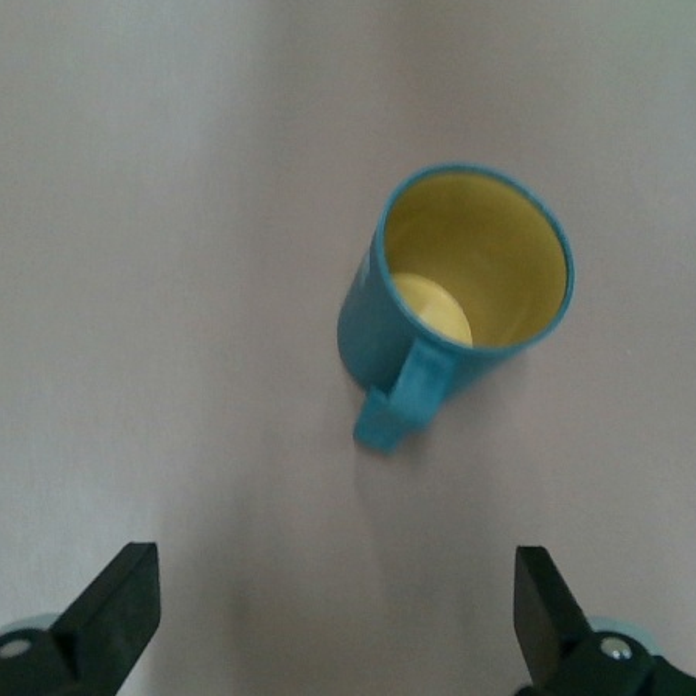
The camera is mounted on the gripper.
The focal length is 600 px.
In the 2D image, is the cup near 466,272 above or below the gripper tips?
The cup near 466,272 appears above the gripper tips in the 2D image.
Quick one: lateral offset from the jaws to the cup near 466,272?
5.5 cm right, more or less.
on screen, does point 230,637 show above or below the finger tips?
In the image, point 230,637 is below the finger tips.
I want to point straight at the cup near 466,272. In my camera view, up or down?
Up in the wrist-cam view.
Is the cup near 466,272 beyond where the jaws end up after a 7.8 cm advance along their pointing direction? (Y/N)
Y.
